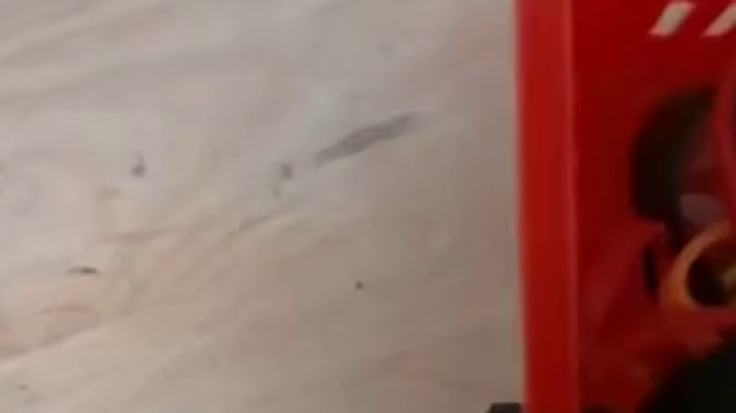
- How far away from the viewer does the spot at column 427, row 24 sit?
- about 12.8 centimeters
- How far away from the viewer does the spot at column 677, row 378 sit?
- about 11.1 centimeters
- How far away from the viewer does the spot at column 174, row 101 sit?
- about 13.5 centimeters
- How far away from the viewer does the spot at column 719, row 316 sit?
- about 11.4 centimeters
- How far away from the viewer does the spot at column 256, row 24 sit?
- about 13.1 centimeters
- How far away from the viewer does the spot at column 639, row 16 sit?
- about 11.1 centimeters
